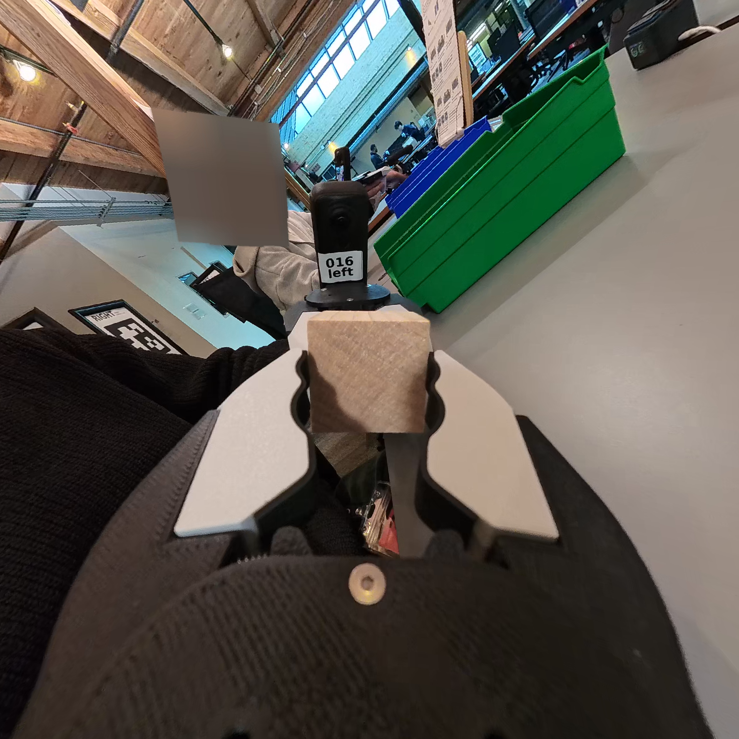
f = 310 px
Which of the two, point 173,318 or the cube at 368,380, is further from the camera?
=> It's point 173,318.
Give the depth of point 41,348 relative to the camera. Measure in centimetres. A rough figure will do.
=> Roughly 30 cm from the viewpoint.
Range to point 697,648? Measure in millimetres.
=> About 100 mm from the camera.
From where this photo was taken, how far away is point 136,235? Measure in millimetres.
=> About 4181 mm from the camera.
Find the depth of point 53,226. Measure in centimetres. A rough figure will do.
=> Approximately 331 cm.
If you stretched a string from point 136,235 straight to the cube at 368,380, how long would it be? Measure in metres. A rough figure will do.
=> About 5.44 m.
